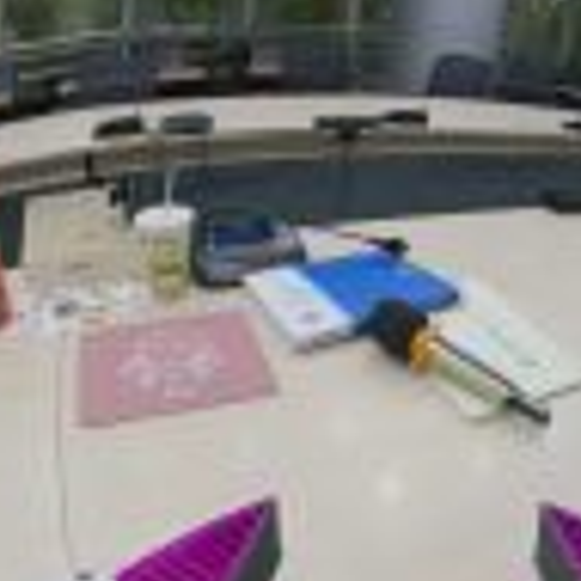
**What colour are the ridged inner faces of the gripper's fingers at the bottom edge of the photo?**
Bright purple

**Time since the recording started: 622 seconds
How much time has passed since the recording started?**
622 seconds have passed since the recording started.

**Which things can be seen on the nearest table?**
A mat with a line drawing, a lidded cup with a straw, a book, a microphone, some papers and a dark electronic device are on the table.

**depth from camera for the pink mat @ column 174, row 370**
27.3 inches.

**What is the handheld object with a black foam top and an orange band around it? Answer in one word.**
Microphone

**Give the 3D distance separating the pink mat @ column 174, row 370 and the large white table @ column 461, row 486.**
15.3 inches.

